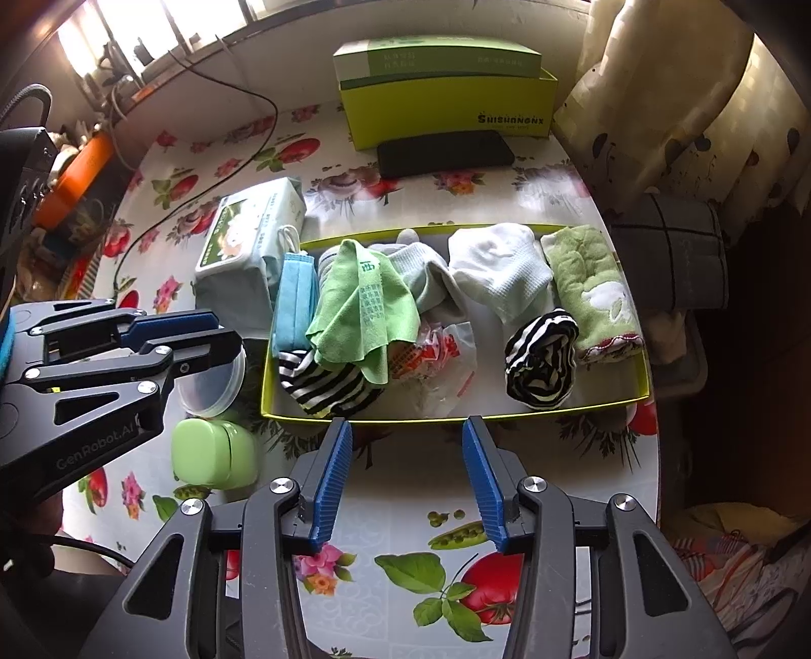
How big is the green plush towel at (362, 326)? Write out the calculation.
Physical span ≈ 7.4 cm
Endpoints: (347, 363), (390, 263)
Apparent span = sqrt((390 - 347)^2 + (363 - 263)^2) = 109 px
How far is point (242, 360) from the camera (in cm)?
20.1
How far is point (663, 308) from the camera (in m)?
0.439
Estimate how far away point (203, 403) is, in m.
0.188
